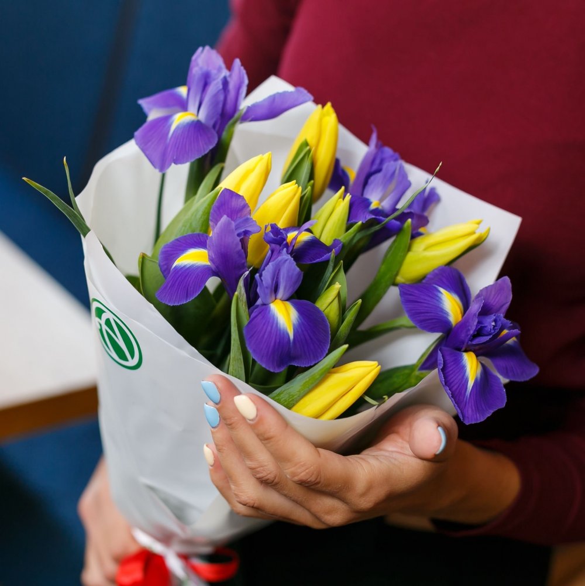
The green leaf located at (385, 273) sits 23 inches from the camera.
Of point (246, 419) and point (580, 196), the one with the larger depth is point (580, 196).
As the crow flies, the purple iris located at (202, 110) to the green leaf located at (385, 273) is 5 inches.
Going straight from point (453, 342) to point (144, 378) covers 7 inches.
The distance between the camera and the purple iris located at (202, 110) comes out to 22 inches.
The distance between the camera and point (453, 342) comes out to 21 inches.
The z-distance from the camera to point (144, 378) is 22 inches.
